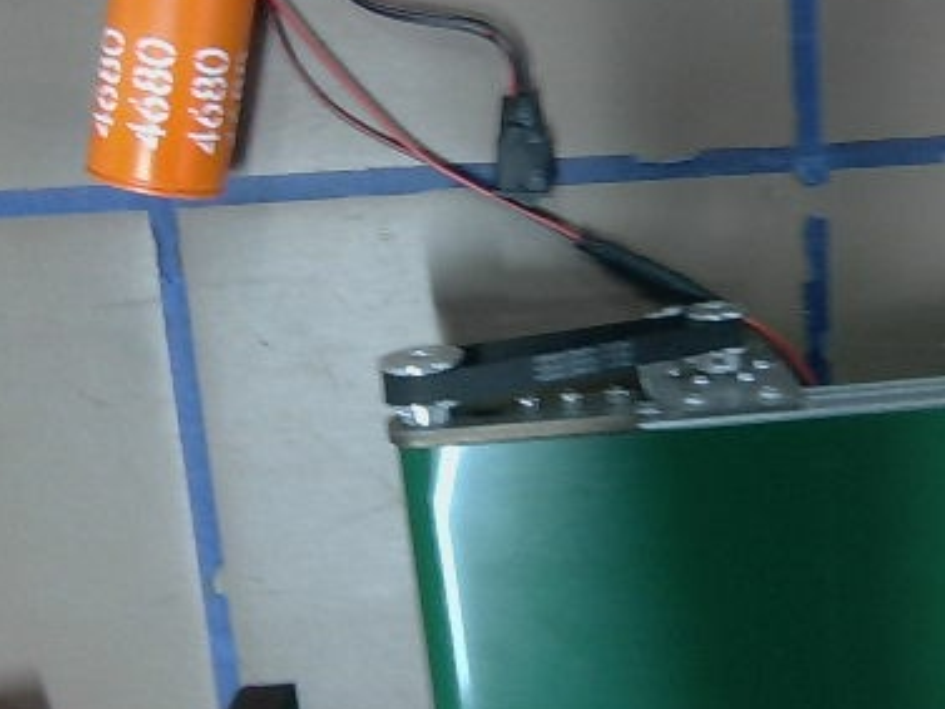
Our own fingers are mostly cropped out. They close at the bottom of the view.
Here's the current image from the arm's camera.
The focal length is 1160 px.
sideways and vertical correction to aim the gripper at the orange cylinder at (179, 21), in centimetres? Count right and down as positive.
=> [-13.1, -11.7]
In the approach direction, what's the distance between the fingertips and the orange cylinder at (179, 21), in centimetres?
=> 21.3
